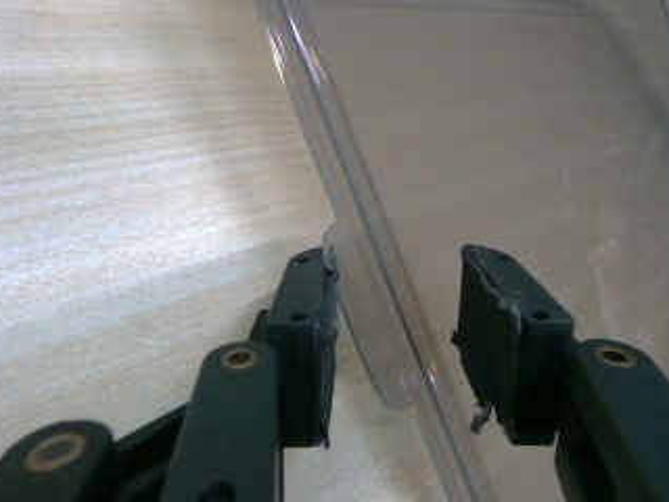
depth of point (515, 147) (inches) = 7
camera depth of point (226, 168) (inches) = 4
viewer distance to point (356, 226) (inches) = 4
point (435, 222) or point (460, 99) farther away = point (460, 99)
